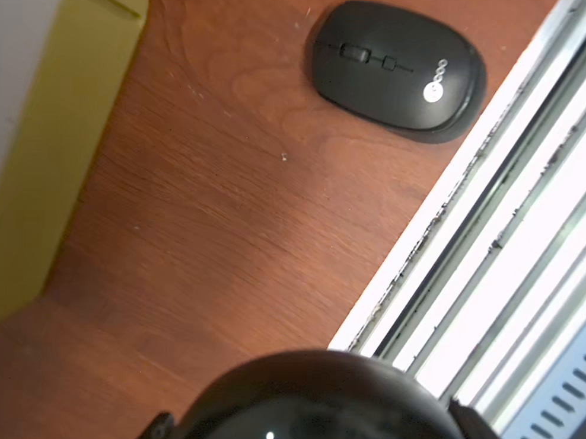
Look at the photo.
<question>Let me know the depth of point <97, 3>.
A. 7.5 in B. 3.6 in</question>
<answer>A</answer>
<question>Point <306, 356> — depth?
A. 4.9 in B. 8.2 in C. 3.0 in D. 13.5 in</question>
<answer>C</answer>
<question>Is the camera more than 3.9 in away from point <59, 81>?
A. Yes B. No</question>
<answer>A</answer>
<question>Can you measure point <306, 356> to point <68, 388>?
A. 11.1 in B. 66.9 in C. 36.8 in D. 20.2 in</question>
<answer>A</answer>
